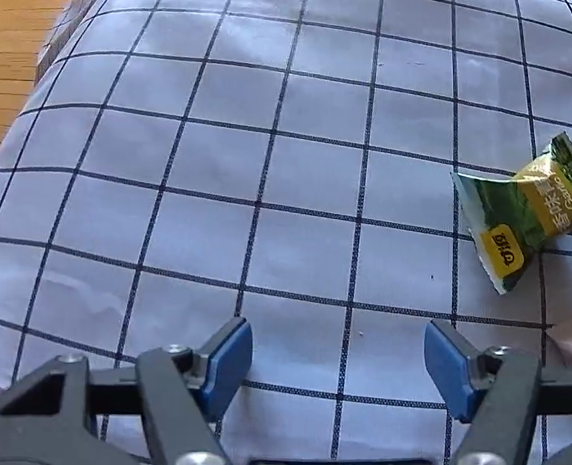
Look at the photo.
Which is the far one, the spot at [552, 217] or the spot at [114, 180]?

the spot at [114, 180]

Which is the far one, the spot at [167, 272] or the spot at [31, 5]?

the spot at [31, 5]

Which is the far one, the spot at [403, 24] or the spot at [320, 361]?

the spot at [403, 24]

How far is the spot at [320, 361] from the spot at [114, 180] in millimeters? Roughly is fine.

114 millimetres

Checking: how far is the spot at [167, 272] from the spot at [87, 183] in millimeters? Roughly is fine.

56 millimetres

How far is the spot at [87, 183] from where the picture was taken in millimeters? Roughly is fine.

197 millimetres

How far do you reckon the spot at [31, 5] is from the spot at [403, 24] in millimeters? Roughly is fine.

1433 millimetres

